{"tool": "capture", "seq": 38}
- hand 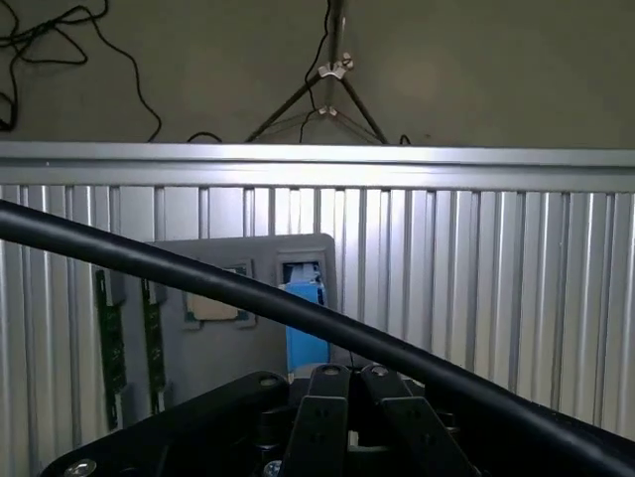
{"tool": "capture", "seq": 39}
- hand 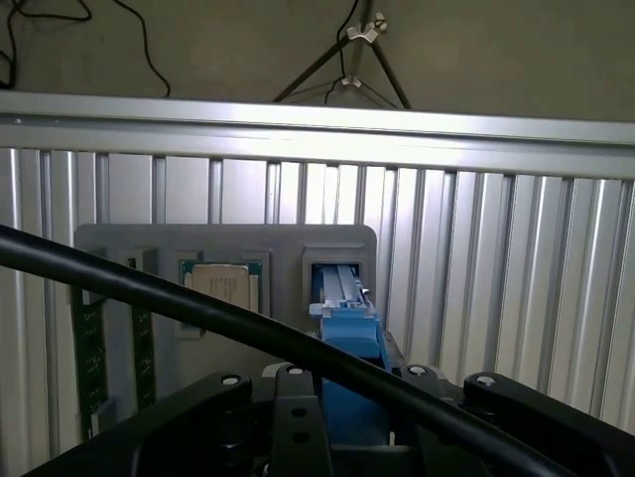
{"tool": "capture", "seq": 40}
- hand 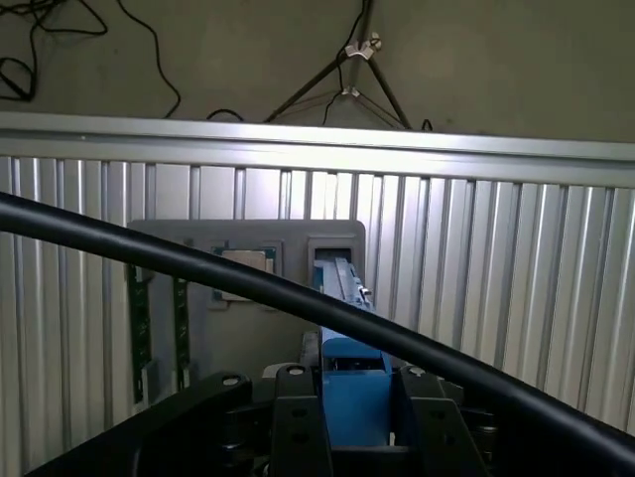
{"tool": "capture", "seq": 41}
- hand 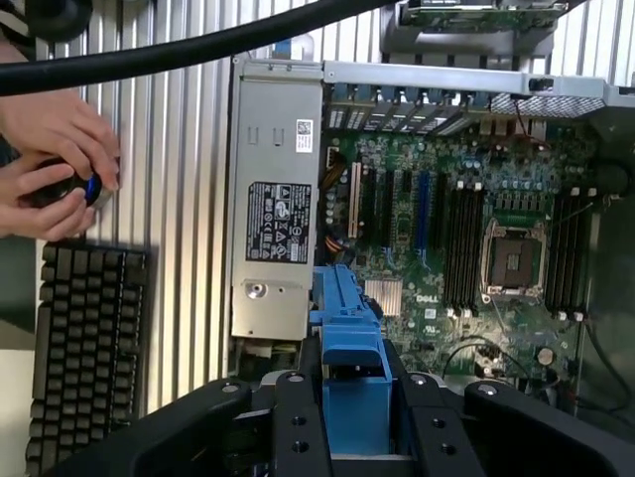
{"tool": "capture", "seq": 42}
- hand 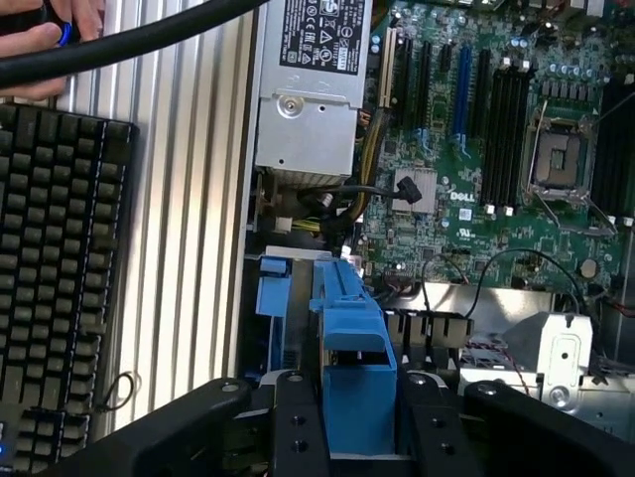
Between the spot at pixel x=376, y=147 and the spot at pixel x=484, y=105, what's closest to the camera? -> The spot at pixel x=376, y=147.
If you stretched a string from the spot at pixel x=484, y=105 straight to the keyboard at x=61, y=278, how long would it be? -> ~46.1 cm.
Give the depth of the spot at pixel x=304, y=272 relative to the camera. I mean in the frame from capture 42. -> ~27.5 cm.
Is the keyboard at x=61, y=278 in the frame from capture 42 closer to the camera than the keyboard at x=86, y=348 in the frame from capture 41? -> Yep.
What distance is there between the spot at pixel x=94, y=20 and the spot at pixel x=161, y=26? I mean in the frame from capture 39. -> ~18.7 cm.
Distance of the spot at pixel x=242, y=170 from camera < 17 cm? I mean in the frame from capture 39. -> Nope.
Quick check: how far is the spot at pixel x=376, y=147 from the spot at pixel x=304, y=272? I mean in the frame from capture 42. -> ~12.3 cm.
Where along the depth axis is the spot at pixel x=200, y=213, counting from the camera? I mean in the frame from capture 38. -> ~34.2 cm.
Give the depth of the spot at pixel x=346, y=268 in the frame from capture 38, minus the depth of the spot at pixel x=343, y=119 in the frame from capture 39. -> 8.3 cm.
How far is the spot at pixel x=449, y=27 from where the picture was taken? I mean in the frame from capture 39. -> ~107.7 cm.
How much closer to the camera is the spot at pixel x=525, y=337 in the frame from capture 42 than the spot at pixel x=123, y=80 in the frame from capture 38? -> 80.4 cm.
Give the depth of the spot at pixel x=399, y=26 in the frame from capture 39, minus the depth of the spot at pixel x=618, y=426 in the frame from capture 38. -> 72.2 cm.
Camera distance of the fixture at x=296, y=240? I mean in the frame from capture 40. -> ~33.5 cm.
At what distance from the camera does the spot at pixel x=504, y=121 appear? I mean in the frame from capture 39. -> ~26.1 cm.
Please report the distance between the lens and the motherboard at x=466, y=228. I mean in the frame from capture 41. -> ~46.6 cm.
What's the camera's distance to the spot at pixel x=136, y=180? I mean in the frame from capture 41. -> ~48.2 cm.
